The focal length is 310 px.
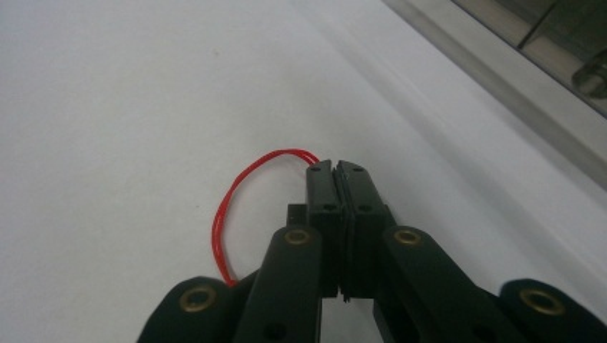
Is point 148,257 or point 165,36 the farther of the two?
point 165,36

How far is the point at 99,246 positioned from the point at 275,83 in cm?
9.7

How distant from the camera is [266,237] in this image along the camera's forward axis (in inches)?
4.52

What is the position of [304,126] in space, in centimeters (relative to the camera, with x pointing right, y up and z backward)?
(0.0, 1.9, -13.4)

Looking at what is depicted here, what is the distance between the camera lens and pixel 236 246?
114mm

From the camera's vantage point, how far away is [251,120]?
0.135 meters

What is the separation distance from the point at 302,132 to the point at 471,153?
7.0 centimetres

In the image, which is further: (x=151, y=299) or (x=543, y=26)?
(x=543, y=26)

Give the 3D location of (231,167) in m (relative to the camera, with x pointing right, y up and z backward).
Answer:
(-0.029, 0.001, -0.126)

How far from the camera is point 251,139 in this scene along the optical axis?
13.2 centimetres

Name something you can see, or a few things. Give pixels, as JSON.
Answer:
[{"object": "band", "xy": [239, 193]}]

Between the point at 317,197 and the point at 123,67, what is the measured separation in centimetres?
12.5

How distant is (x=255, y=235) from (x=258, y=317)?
0.067 m

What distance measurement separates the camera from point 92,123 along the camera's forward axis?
13.6 cm

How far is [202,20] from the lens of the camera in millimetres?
160

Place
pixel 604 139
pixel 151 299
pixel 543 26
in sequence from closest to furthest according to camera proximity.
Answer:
1. pixel 151 299
2. pixel 604 139
3. pixel 543 26

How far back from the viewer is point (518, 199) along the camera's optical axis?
0.392 ft

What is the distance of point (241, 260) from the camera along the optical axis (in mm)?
112
